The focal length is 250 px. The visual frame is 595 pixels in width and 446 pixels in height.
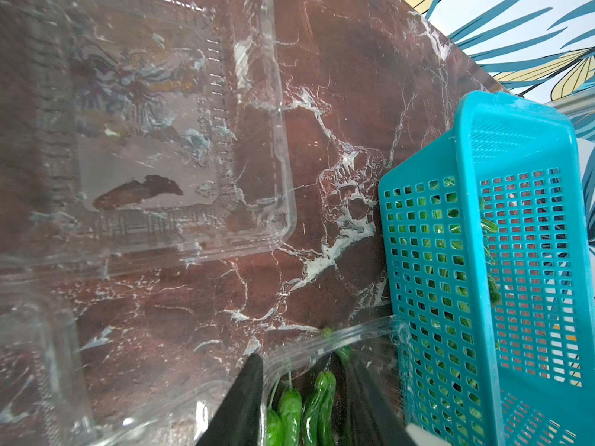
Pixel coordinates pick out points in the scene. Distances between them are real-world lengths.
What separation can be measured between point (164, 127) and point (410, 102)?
274mm

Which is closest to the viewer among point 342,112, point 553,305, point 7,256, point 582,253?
point 7,256

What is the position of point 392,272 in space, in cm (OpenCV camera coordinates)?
(9.6, 4.7, 25.0)

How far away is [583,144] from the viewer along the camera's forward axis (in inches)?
20.13

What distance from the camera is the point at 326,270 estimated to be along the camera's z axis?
0.225 m

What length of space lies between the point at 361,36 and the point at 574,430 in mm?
460

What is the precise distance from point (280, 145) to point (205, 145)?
0.194ft

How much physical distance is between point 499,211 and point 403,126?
7.24 inches

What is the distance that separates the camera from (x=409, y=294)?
0.231 m

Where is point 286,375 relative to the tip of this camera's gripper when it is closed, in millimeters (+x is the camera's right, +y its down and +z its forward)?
(-11, 64, 105)

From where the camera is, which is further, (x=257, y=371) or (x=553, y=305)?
(x=553, y=305)

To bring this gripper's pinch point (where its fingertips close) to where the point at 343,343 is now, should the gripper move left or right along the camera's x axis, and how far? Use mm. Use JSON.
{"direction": "right", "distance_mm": 40}

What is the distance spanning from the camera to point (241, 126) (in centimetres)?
19.2

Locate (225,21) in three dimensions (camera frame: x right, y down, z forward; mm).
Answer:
(-54, -143, 190)

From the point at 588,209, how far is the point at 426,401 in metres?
0.576

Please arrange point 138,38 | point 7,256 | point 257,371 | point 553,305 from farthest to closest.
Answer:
point 553,305, point 138,38, point 7,256, point 257,371

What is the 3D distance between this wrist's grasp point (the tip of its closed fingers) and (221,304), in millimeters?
100

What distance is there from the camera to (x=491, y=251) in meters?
0.347

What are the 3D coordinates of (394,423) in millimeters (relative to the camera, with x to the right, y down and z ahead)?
(24, 47, 62)

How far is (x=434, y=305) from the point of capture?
0.667 ft

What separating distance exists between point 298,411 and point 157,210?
0.170m

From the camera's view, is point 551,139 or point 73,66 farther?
point 551,139

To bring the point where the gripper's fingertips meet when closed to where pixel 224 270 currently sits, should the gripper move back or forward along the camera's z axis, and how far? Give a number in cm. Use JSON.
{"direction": "forward", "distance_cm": 8.5}

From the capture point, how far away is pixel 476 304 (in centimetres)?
16.3

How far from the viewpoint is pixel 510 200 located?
0.326 metres

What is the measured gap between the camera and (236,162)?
0.189 m

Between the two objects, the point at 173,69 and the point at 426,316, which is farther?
the point at 426,316
